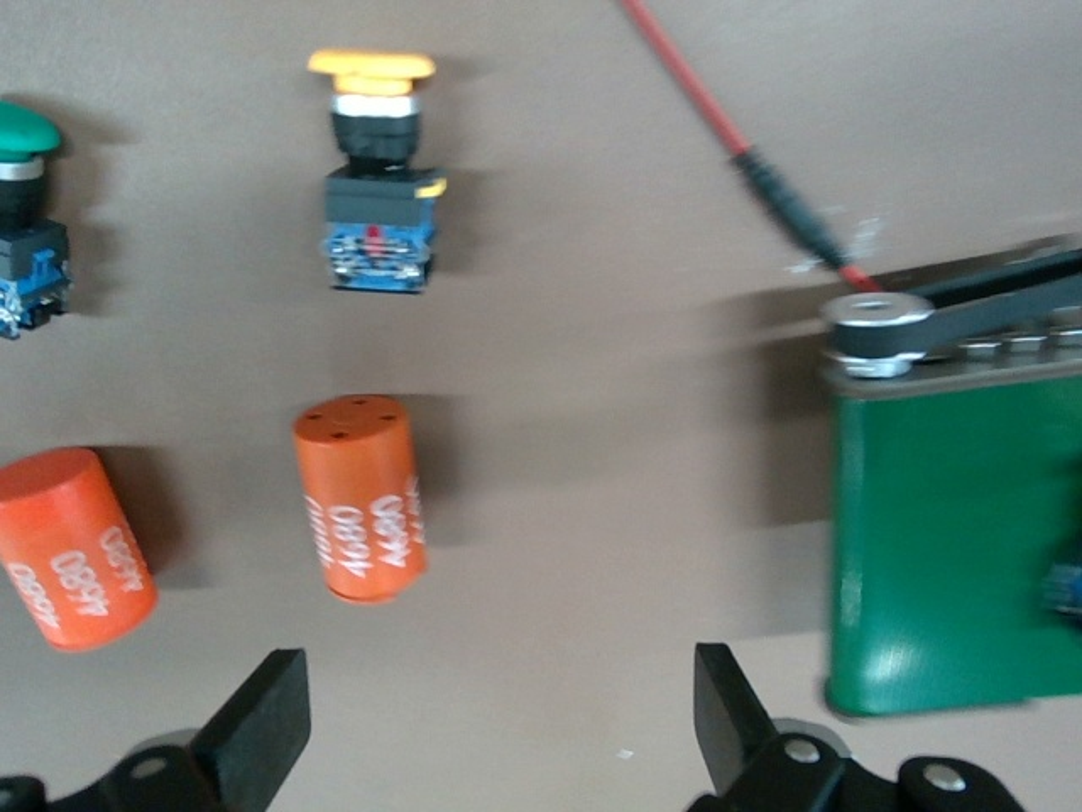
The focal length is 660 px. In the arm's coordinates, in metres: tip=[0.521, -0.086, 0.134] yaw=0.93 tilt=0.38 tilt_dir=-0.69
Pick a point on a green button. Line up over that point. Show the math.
Green button: at (22, 217)
Spot straight below the gripper: (527, 412)
Offset right in the picture: about -0.178 m
Offset up in the picture: about 0.090 m
Picture right, in the arm's axes = (cos(yaw), sin(yaw)) = (cos(0.93), sin(0.93)) = (0.598, 0.802)
Picture up, in the arm's axes = (-sin(yaw), cos(yaw)) = (-0.802, 0.598)
Move = offset right * picture right + offset up * picture up = -0.178 * (0.598, 0.802) + 0.090 * (-0.802, 0.598) = (-0.179, -0.089) m
Target = tip + move = (0.521, -0.086) + (-0.179, -0.089) = (0.342, -0.175) m
Length of the move = sqrt((-0.179)^2 + (-0.089)^2) = 0.200 m
Lined up to begin with (within 0.02 m)? 0.200 >= 0.02, so no
